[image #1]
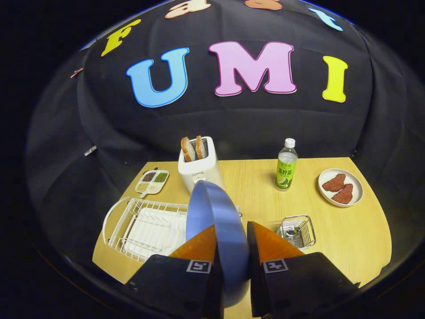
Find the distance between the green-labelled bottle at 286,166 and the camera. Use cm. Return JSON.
{"estimate_cm": 39.0}
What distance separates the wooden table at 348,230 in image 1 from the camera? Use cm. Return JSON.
{"estimate_cm": 23.4}
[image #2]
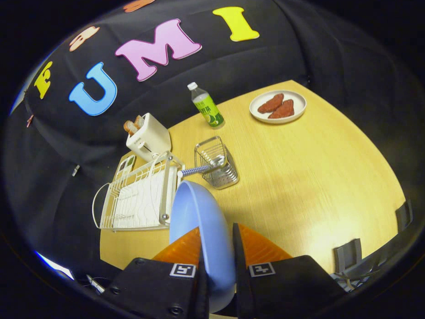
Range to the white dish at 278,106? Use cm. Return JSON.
{"estimate_cm": 45.1}
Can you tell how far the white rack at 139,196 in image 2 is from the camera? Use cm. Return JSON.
{"estimate_cm": 51.8}
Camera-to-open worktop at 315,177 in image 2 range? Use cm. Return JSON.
{"estimate_cm": 26.4}
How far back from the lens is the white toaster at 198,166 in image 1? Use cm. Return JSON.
{"estimate_cm": 41.8}
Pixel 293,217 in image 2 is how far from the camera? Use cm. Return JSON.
{"estimate_cm": 24.0}
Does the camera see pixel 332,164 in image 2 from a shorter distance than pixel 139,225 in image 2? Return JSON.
{"estimate": true}
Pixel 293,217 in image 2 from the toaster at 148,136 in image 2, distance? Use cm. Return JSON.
{"estimate_cm": 52.8}
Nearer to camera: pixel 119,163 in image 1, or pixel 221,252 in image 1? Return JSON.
{"estimate": "pixel 221,252 in image 1"}
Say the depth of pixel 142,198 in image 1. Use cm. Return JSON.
{"estimate_cm": 56.3}
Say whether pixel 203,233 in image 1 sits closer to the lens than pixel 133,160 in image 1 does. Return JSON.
{"estimate": true}
